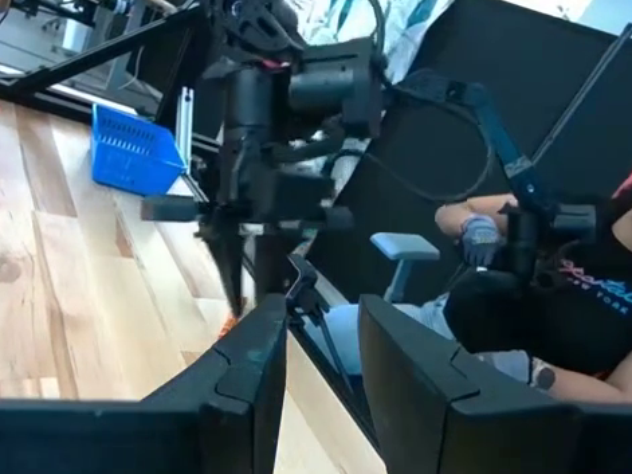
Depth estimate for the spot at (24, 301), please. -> 30.6 cm
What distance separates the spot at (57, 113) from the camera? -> 63.8 cm
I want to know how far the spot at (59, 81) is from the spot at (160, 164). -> 25.4 cm
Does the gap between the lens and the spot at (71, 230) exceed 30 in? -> no
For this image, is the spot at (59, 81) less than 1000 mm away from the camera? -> yes
